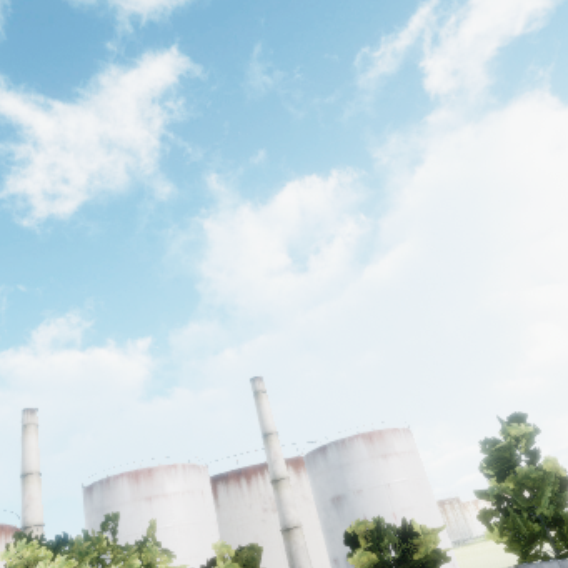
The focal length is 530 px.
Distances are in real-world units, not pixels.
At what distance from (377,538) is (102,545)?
13.5 meters

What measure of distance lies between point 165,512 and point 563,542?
34289mm

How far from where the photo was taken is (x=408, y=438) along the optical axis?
197 ft

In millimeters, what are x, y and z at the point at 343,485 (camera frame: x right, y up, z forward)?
(6136, -22127, 56022)

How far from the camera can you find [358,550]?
2583 centimetres

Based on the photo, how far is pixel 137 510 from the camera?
47.1 meters

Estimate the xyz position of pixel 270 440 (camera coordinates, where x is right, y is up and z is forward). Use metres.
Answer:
(-1.65, -17.05, 54.91)

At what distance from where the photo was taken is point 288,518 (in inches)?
2006

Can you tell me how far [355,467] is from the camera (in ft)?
185

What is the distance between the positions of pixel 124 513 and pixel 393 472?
91.6ft

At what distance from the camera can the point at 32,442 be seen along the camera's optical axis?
49.1 metres

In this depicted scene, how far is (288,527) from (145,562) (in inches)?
1211

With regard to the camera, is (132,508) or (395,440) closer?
(132,508)

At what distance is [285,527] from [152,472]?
14.1m

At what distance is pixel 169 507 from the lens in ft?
157

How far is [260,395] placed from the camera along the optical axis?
57434 mm

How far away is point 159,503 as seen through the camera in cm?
4773

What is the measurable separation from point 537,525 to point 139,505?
35.0 metres

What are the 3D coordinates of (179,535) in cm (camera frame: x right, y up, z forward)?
(-986, -2372, 4697)
